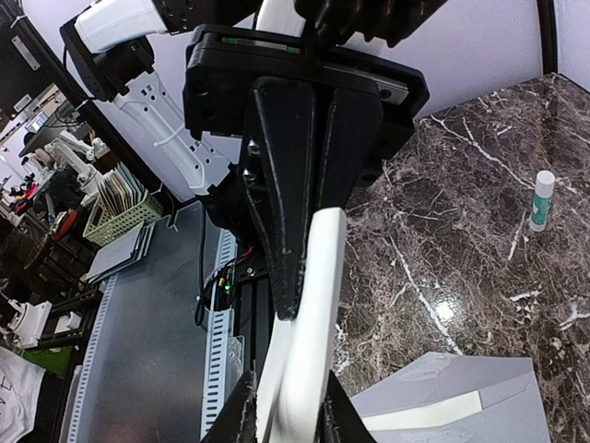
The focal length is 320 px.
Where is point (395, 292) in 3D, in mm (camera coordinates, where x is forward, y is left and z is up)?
(383, -139, -89)

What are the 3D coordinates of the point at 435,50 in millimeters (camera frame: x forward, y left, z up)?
(522, -299, 345)

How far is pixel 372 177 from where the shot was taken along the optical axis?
15.9 cm

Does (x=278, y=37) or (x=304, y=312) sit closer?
(x=304, y=312)

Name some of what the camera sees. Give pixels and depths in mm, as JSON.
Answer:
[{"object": "white glue stick", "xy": [544, 197], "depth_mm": 284}, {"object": "pale adhesive strip", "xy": [419, 412], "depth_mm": 270}]

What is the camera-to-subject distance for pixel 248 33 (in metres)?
0.105

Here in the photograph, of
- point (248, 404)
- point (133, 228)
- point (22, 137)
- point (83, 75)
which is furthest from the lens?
point (22, 137)

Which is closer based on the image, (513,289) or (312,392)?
(312,392)

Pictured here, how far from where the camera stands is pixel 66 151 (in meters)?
1.026

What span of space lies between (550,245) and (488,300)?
0.118 m

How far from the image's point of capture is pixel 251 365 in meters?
0.403

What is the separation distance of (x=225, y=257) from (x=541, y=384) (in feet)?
1.720

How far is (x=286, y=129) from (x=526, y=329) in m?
0.348

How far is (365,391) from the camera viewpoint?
312 mm

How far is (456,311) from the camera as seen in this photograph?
0.326 metres

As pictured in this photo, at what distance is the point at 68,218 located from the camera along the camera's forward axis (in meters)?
2.342

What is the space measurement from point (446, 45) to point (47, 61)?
0.823 metres

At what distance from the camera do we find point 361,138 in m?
0.102
